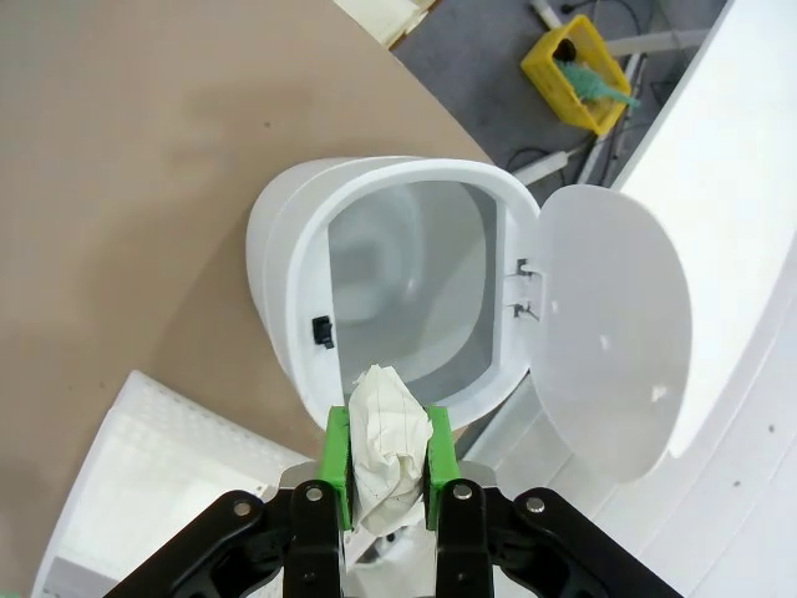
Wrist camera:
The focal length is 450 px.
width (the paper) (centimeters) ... 2.1
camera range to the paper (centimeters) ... 12.5
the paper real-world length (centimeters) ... 5.0
